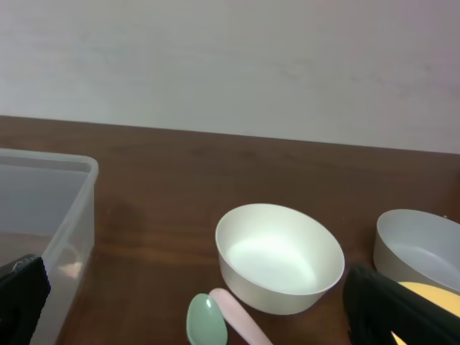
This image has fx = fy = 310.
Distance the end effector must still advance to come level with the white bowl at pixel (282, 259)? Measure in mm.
Roughly 198 millimetres.

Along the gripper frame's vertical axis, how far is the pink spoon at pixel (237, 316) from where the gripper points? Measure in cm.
The up/down move of the end effector in its own frame that lines it up with the pink spoon at pixel (237, 316) is 16 centimetres down.

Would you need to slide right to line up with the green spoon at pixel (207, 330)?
Yes.

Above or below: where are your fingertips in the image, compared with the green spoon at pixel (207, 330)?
In the image, the fingertips are above the green spoon at pixel (207, 330).

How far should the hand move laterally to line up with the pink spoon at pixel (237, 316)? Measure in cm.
About 4 centimetres right, I think.

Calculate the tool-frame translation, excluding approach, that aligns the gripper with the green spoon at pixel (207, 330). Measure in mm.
It's 13 millimetres right and 156 millimetres down in the gripper's frame.

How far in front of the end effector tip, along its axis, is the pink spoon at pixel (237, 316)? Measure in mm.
Estimated 122 millimetres.

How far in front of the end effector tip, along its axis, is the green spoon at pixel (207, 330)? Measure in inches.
Still 4 inches.

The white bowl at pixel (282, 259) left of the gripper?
No.

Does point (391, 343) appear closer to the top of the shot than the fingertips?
No.

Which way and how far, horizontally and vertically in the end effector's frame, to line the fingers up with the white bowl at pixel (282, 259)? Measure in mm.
To line the gripper up with the white bowl at pixel (282, 259) in its own frame, it should move 98 millimetres right and 157 millimetres down.

